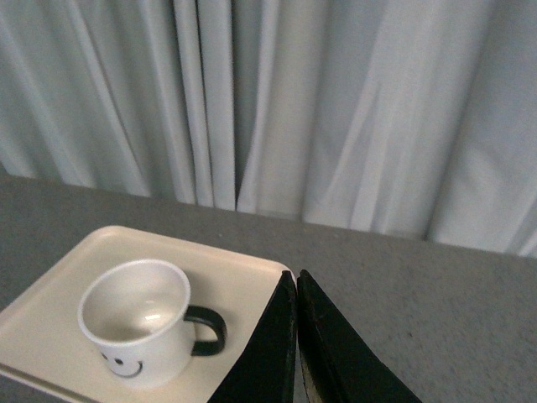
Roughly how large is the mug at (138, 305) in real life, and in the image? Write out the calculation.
True size ≈ 12.0 cm
Opposite edges: (112, 269), (183, 369)
Size in pixels = √((183 - 112)² + (369 - 269)²) = 123 px
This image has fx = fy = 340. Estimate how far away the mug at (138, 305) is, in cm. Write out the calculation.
Distance = focal length × true size / size in pixels = 340 × 12.0 / 123 = 33.2 cm
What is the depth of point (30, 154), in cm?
66.2
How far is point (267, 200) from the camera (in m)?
0.55
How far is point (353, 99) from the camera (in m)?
0.39
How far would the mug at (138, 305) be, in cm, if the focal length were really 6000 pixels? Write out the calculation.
Distance = focal length × true size / size in pixels = 6000 × 12.0 / 123 = 585.4 cm
